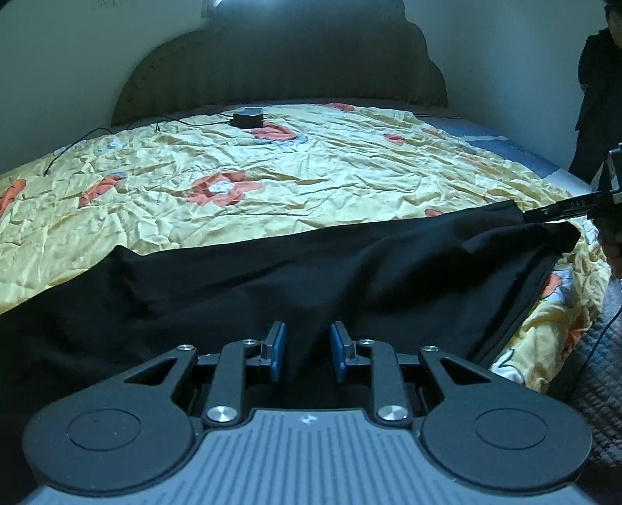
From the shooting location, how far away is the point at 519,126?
1327 mm

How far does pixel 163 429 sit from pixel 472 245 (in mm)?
271

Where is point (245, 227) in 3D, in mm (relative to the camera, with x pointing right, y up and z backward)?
(-61, 32, -278)

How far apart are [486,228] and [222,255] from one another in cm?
29.7

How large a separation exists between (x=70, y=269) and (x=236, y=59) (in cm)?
108.6

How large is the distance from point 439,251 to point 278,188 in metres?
0.204

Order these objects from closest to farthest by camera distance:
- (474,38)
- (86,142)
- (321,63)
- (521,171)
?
(86,142) → (521,171) → (321,63) → (474,38)

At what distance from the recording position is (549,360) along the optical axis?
16.9 centimetres

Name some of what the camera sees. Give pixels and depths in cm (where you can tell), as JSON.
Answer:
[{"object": "yellow flowered cover", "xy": [272, 175], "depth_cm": 37.7}, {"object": "cable", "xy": [228, 122]}, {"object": "dark padded headboard", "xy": [280, 70], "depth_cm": 105.7}, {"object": "grey rug", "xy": [599, 373]}]

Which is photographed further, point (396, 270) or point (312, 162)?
point (312, 162)

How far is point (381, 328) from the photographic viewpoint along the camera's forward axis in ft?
0.617

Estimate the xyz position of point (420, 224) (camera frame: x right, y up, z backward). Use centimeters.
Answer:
(12.1, 3.9, -29.8)

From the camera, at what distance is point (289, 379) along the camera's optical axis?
151 millimetres

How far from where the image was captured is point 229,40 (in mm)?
872

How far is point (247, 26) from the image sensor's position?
2.856 feet

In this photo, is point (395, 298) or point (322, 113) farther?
point (322, 113)

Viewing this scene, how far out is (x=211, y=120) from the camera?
2.127 ft

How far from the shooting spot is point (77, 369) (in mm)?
128
